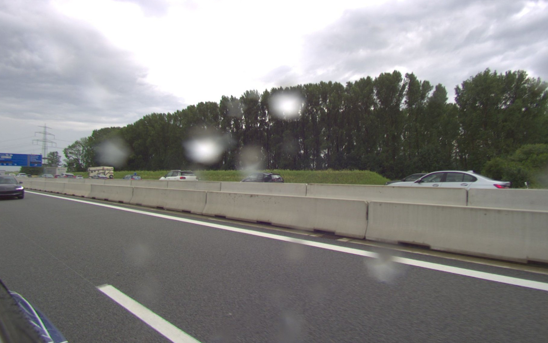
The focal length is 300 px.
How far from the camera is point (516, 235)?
16.0 feet

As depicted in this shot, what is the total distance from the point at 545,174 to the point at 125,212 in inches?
2770

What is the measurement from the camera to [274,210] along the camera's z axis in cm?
839

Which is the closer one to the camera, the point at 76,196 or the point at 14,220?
the point at 14,220

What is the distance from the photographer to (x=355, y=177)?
48.3m

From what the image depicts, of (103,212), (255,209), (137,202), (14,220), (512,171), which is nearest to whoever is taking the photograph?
(255,209)

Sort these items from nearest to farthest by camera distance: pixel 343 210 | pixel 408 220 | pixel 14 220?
pixel 408 220, pixel 343 210, pixel 14 220

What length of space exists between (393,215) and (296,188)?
742 cm

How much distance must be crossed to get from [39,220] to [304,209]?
349 inches

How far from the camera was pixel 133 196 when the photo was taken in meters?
14.5

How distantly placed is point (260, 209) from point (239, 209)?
0.93 m

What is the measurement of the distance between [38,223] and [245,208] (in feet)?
21.0

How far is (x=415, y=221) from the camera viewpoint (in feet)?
19.4

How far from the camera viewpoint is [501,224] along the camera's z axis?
5.01m

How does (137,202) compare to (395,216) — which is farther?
(137,202)

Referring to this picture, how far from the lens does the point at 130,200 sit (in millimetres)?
14580

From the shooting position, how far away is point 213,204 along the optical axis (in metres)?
10.3

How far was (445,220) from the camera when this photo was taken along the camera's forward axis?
5.56m

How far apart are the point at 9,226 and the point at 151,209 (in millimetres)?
4683

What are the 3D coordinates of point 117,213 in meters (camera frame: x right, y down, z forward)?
(-5.97, 1.56, 11.48)

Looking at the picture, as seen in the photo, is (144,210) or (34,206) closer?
(144,210)

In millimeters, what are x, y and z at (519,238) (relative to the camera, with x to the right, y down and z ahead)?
(3972, 1058, 4837)

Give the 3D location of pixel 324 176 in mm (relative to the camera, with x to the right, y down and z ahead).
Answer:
(8814, 886, 52671)
